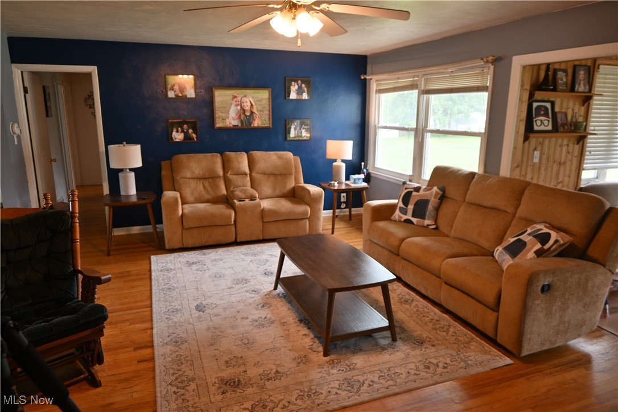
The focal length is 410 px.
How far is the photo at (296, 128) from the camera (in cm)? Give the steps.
Edges: (285, 129), (311, 129)
Physical span ~ 37.3 cm
Span in the image = 311 - 285 = 26 px
Distance from the camera = focal length * physical span / span in the image = 410 * 37.3 / 26 = 588.2 cm
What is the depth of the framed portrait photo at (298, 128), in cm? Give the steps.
Edges: (285, 129), (311, 129)
Physical span ~ 37.3 cm
Span in the image = 311 - 285 = 26 px
Distance from the camera = focal length * physical span / span in the image = 410 * 37.3 / 26 = 588.2 cm
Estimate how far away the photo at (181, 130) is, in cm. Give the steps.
Edges: (168, 130), (198, 130)
Physical span ~ 39.8 cm
Span in the image = 198 - 168 = 30 px
Distance from the camera = focal length * physical span / span in the image = 410 * 39.8 / 30 = 543.9 cm
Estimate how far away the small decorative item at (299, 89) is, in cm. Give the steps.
Edges: (285, 88), (310, 88)
Physical span ~ 36.8 cm
Span in the image = 310 - 285 = 25 px
Distance from the camera = focal length * physical span / span in the image = 410 * 36.8 / 25 = 603.5 cm
